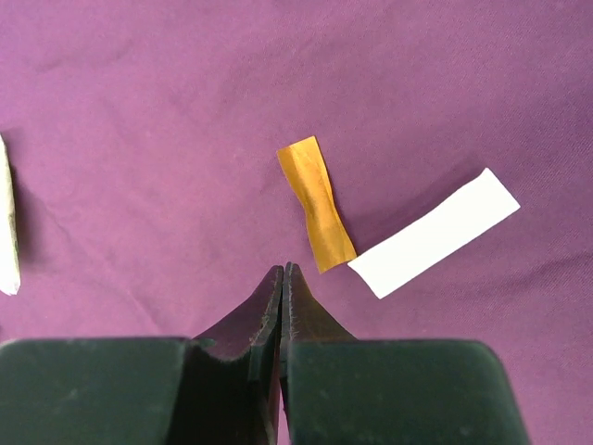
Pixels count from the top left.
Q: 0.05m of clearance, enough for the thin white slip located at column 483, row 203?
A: yep
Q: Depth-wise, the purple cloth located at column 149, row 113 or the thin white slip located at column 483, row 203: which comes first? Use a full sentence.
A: Of the purple cloth located at column 149, row 113 and the thin white slip located at column 483, row 203, nearest the camera position is the thin white slip.
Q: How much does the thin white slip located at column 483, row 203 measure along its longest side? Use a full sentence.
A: Along its longest axis, the thin white slip located at column 483, row 203 measures 7cm.
